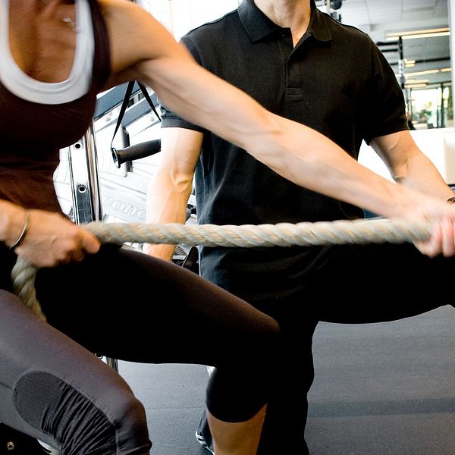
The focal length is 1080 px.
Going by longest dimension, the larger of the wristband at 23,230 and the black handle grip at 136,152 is the black handle grip.
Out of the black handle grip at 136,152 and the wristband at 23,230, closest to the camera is the wristband.
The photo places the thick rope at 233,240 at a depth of 1.72m.
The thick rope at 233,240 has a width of 0.04m.
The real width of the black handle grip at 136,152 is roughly 0.04m.
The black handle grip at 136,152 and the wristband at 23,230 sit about 1.41m from each other.
